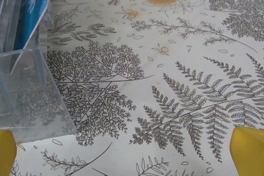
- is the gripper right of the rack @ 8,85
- yes
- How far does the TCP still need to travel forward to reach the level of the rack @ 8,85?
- 2.8 centimeters
